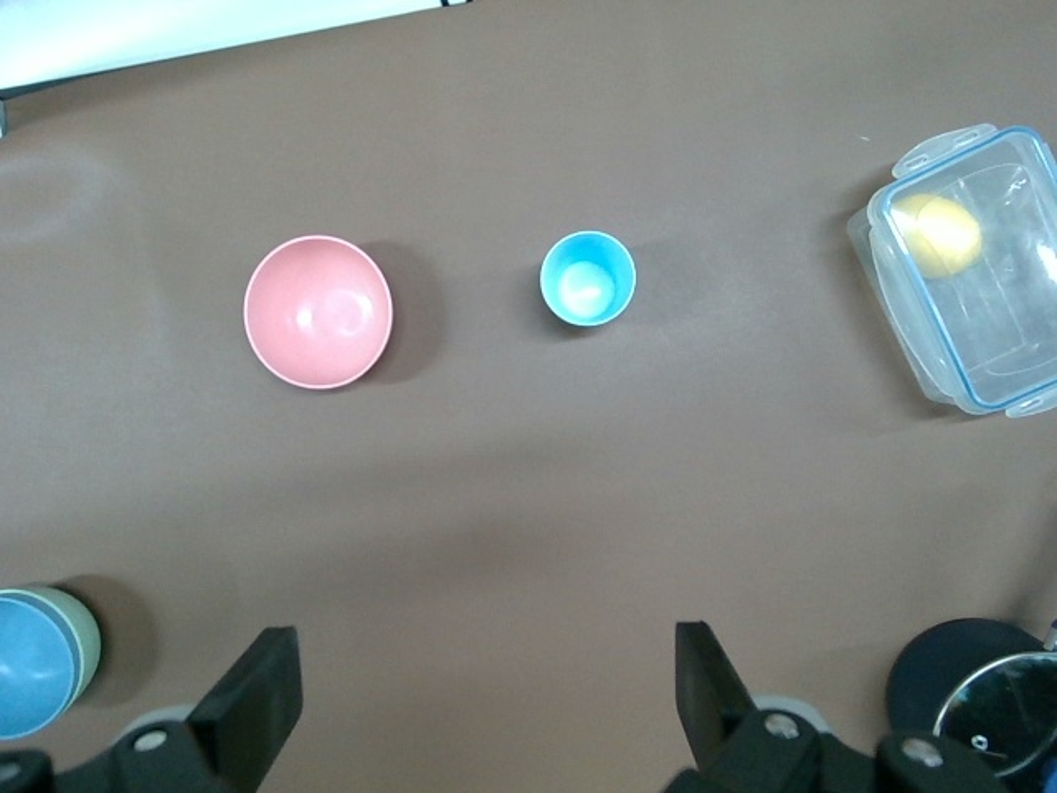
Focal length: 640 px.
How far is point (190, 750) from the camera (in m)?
0.100
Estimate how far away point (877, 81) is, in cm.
56.5
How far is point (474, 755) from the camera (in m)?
0.625
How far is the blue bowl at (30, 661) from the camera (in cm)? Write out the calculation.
Physical size ≈ 11.6 cm
Opposite edges: (39, 608), (39, 729)
Size in pixels = 729 - 608 = 121 px
Depth = focal length · physical size / size in pixels = 640 · 11.6 / 121 = 61.4 cm
